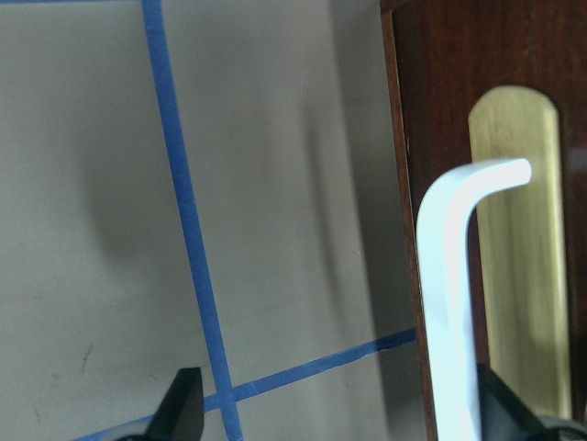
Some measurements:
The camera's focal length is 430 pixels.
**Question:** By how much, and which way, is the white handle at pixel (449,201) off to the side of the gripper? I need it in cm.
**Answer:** Looks like 3.6 centimeters to the right.

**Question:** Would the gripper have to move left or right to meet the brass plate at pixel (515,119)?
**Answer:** Right, as far as I can tell.

